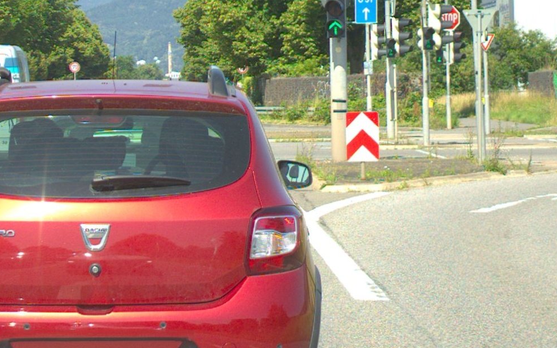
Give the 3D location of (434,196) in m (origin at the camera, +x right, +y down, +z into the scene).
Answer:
(2.15, 0.30, 26.75)

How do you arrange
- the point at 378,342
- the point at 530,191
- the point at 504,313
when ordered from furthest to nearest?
the point at 530,191 → the point at 504,313 → the point at 378,342

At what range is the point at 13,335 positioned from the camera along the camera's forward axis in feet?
23.1

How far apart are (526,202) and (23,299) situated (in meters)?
18.8

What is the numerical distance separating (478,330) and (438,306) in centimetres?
142

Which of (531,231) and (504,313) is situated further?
(531,231)

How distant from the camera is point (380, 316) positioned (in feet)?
41.9

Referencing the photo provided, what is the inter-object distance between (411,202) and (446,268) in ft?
29.5

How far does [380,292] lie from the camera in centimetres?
1438

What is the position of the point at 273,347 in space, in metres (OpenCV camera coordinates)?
(-0.02, 0.63, 7.13)

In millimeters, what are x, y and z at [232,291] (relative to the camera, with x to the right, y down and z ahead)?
(-171, 434, 7150)

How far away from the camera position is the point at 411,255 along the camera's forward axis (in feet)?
58.1

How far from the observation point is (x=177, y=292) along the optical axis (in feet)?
23.5

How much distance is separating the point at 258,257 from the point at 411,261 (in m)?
9.93

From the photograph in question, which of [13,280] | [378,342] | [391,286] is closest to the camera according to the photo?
[13,280]

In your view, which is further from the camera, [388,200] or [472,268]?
[388,200]

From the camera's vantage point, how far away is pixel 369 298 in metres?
14.0

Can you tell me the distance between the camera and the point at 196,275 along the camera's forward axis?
23.4ft

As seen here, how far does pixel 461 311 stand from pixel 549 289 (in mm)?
1567

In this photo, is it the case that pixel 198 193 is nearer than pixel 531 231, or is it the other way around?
pixel 198 193

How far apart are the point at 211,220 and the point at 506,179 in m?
24.3

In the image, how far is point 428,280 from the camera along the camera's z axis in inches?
604

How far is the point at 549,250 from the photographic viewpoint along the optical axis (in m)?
18.1
